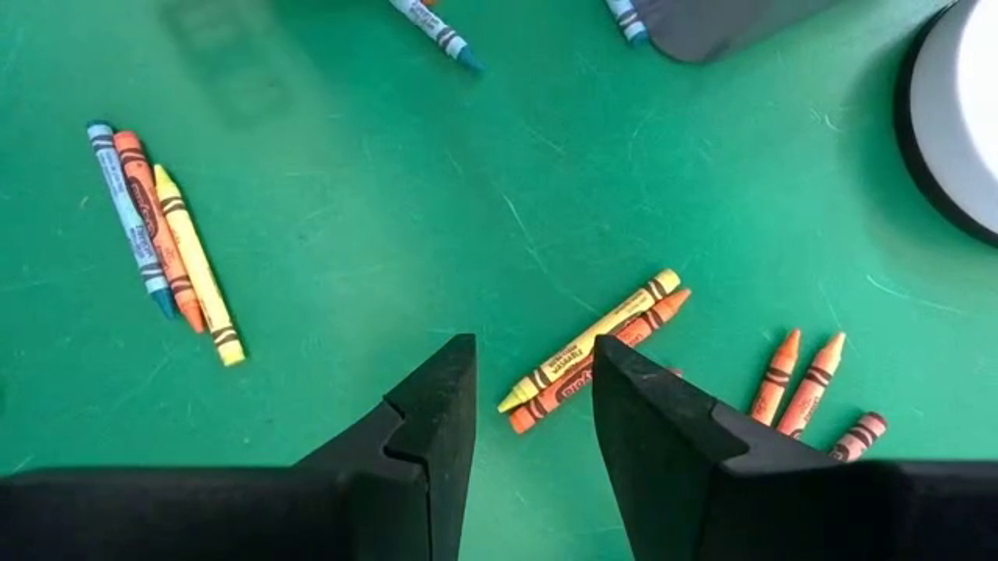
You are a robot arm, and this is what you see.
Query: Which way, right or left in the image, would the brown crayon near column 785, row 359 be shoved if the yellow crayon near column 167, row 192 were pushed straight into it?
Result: right
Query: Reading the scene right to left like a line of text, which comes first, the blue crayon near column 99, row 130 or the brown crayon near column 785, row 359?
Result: the brown crayon
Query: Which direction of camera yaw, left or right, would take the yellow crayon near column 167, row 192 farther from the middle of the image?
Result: right
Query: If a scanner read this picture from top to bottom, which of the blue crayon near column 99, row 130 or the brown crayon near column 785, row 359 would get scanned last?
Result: the brown crayon
